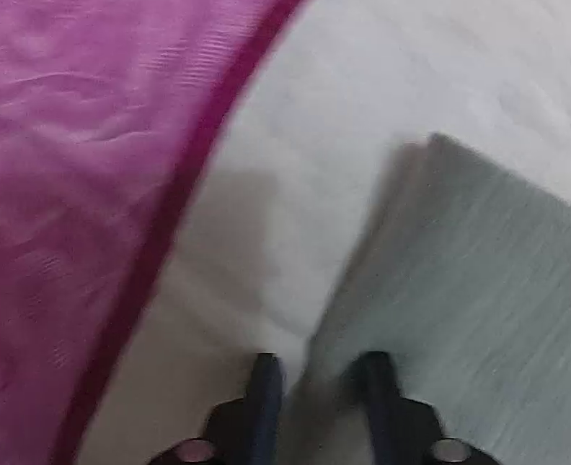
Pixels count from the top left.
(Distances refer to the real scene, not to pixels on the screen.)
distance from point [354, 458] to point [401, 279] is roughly 2.2 inches
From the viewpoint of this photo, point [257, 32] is 4.5 inches away.
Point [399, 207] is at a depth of 4.7 inches.
